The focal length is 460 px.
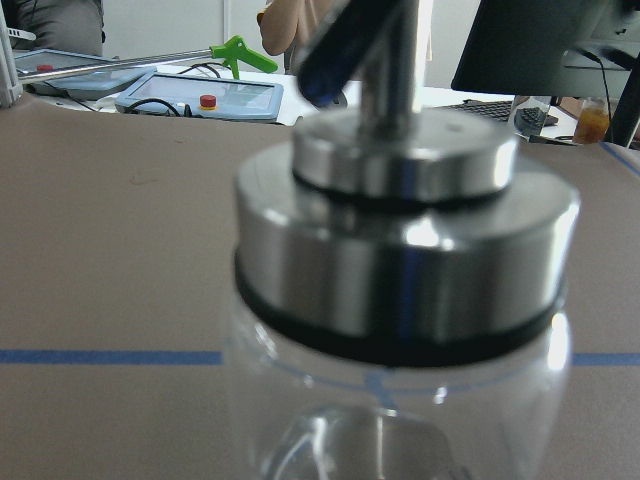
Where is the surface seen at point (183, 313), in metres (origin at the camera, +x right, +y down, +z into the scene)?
(-0.087, 0.048, 0.294)

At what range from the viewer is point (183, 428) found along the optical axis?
22.7 centimetres

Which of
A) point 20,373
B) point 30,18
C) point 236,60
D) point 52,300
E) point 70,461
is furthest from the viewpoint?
point 30,18

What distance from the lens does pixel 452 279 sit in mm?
282

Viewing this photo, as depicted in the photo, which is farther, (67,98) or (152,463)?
(67,98)

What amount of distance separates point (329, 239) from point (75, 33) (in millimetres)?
1316

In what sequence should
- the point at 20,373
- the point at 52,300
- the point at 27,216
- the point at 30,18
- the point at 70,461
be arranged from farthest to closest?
the point at 30,18 > the point at 27,216 > the point at 52,300 > the point at 20,373 > the point at 70,461

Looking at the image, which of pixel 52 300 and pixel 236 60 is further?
pixel 236 60

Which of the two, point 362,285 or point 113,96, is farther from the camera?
point 113,96

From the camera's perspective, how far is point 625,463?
236mm

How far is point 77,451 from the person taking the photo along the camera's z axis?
0.21m

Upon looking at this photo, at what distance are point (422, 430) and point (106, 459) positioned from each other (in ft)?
0.51

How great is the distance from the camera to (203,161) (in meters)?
0.48

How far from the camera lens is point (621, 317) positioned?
33.9 cm

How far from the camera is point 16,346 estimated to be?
0.26 meters

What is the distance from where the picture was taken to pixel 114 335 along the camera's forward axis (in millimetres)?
272

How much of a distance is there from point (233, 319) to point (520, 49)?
632 millimetres

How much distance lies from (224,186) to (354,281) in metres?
0.22

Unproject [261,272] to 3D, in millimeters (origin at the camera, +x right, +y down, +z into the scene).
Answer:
(-40, 23, 310)

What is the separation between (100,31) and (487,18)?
3.865ft

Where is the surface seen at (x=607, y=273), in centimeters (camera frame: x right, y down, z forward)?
(24.1, 3.0, 38.8)

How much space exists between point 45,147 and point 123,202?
0.481 feet

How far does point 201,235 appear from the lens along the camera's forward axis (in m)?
0.37
